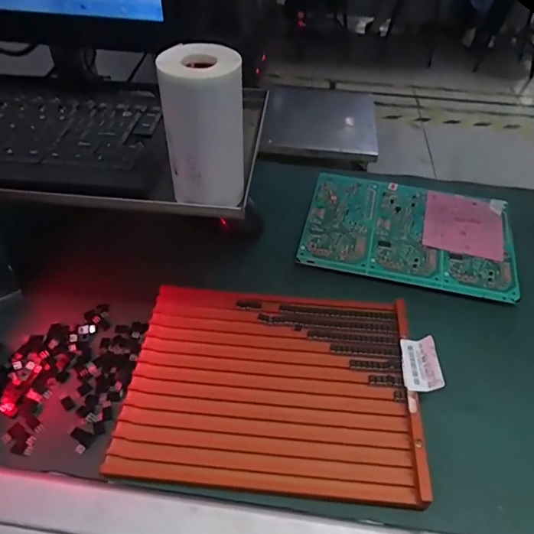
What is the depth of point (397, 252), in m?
0.522
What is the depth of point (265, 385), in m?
0.399
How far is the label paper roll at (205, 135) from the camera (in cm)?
31.3
